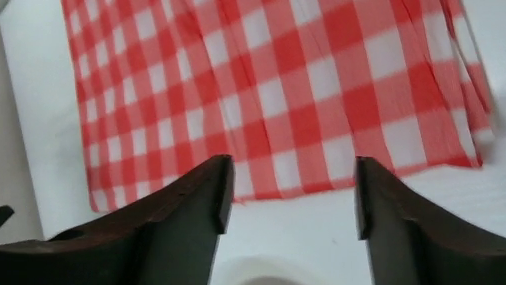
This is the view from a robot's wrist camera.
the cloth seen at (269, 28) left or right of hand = left
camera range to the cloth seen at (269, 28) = 13.6 inches
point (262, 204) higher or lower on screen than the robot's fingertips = lower
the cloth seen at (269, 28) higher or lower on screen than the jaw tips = higher
